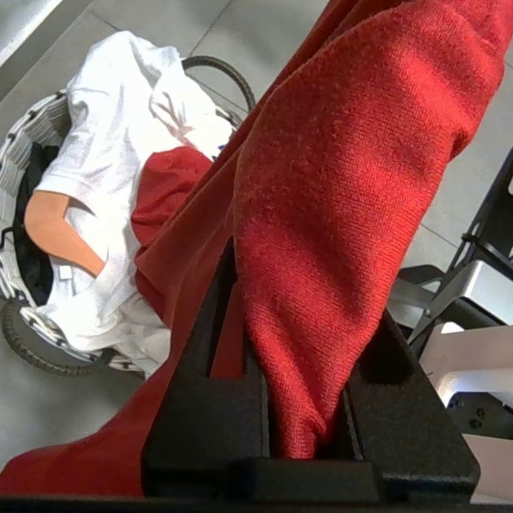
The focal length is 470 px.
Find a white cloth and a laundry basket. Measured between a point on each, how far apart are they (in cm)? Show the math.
White cloth: at (140, 107), depth ≈ 59.7 cm
Laundry basket: at (41, 127), depth ≈ 60.2 cm
Gap across the image ≈ 13.1 cm
Depth gap = 60.2 - 59.7 = 0.5 cm
Straight-line distance = √(gap across the image² + depth gap²) = √(13.1² + 0.5²) = 13.1 cm
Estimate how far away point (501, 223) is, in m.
0.583
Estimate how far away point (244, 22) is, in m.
1.128
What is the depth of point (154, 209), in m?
0.568
